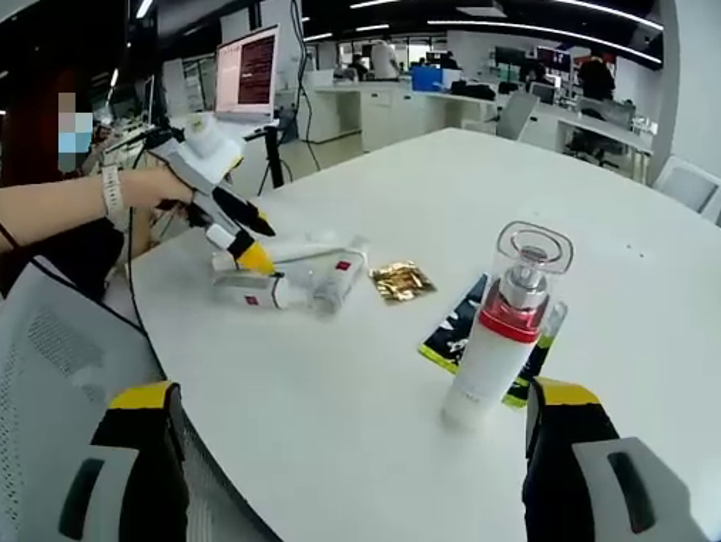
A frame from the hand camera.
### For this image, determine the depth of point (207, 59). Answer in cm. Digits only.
398.8

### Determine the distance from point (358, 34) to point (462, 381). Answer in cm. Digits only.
586.7

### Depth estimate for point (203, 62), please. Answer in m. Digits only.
3.982

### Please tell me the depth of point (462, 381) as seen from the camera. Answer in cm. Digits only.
18.4

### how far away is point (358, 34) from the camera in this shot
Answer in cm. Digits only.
419.1

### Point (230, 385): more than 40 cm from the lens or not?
no

